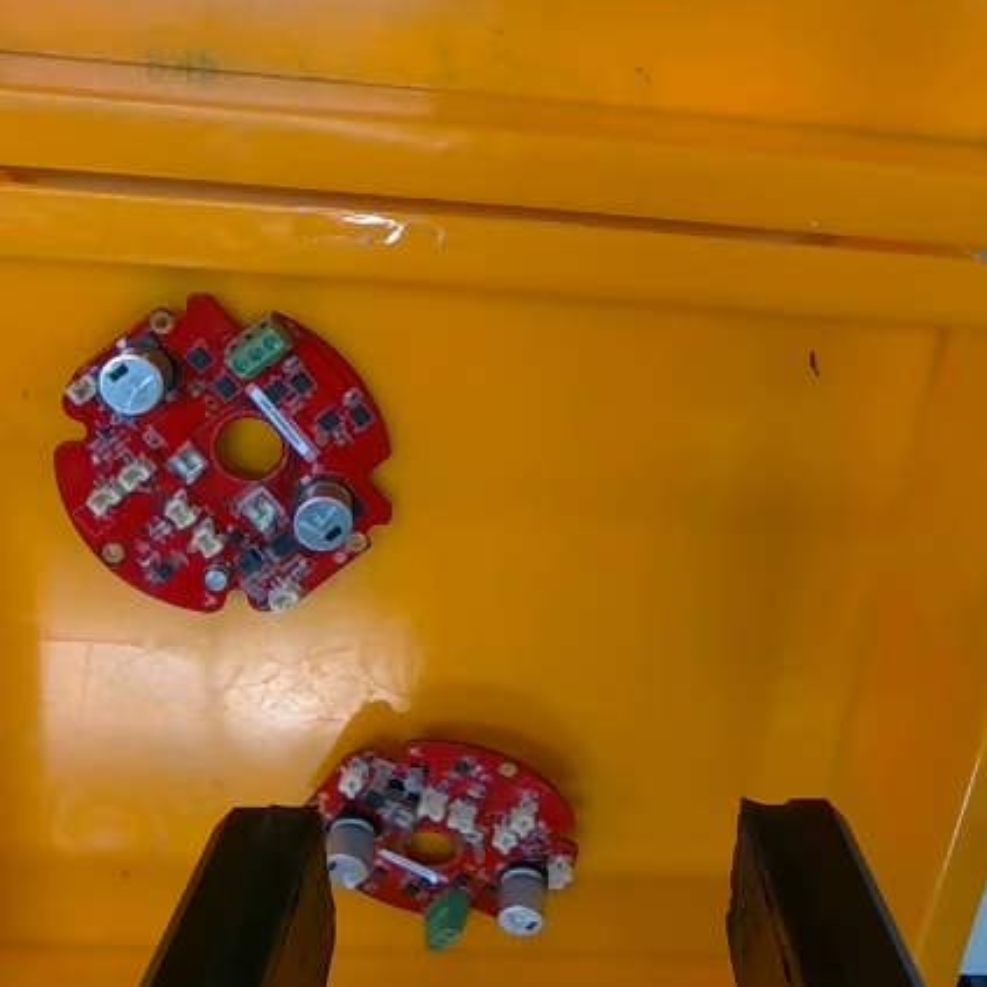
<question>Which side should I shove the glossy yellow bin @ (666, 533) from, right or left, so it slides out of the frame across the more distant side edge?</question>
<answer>right</answer>
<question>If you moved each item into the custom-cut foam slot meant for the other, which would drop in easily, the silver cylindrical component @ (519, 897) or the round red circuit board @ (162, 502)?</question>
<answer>the silver cylindrical component</answer>
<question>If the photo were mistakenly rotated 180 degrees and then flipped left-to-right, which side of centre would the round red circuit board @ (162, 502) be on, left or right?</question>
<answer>left</answer>
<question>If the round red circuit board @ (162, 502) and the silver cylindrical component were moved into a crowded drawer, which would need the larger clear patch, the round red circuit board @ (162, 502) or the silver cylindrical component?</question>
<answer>the round red circuit board</answer>
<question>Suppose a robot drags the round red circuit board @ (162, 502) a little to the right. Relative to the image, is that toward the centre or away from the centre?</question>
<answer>toward the centre</answer>
